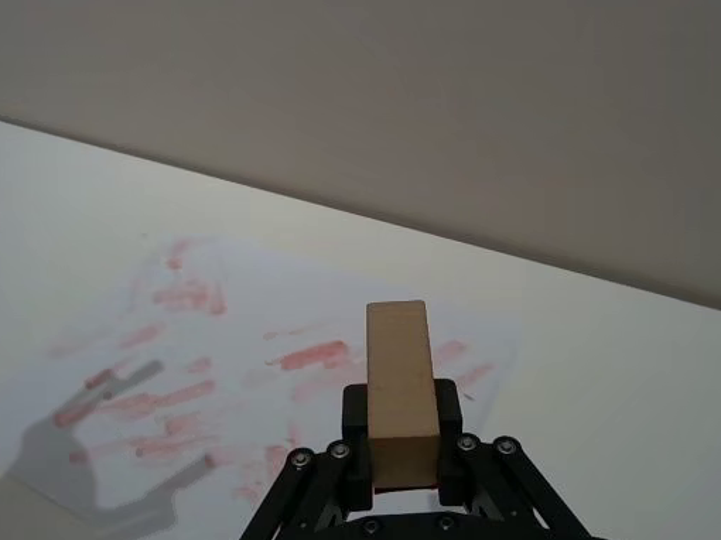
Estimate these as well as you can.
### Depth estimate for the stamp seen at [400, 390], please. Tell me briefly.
The distance from the camera to the stamp seen at [400, 390] is 15.6 cm.

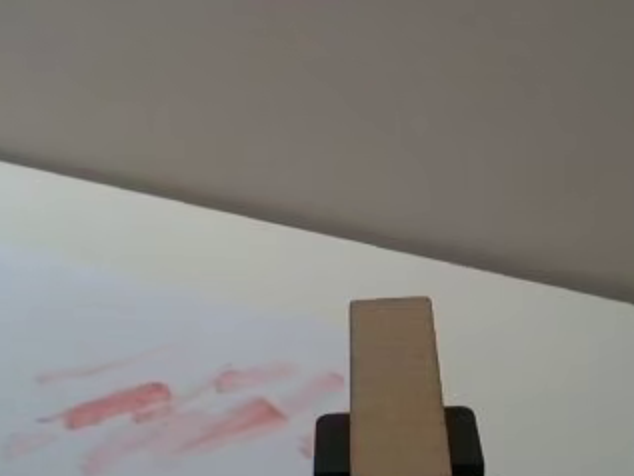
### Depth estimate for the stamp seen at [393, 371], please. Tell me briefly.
The distance from the camera to the stamp seen at [393, 371] is 16.1 cm.

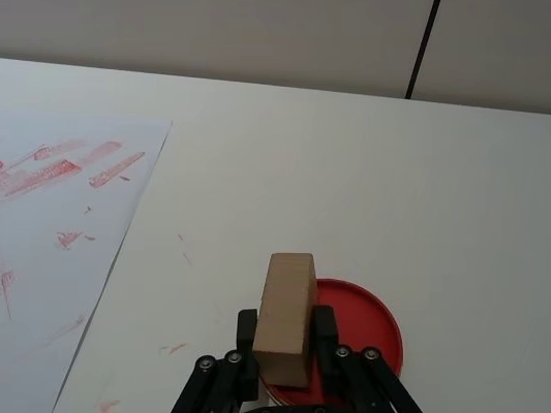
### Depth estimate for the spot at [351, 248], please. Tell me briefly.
The distance from the camera to the spot at [351, 248] is 24.5 cm.

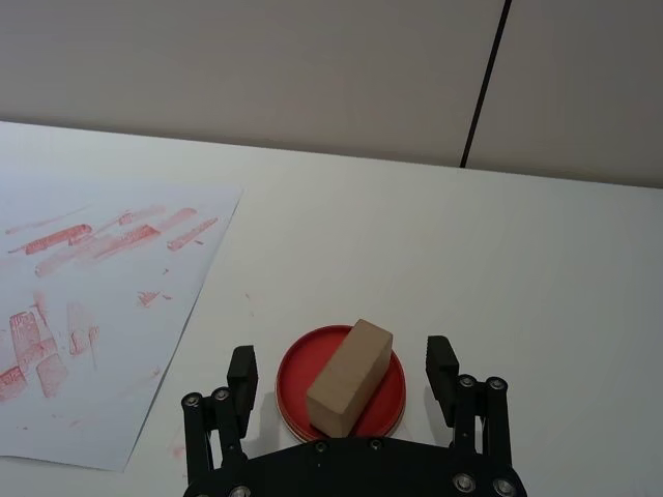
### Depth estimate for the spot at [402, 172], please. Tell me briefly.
The distance from the camera to the spot at [402, 172] is 35.6 cm.

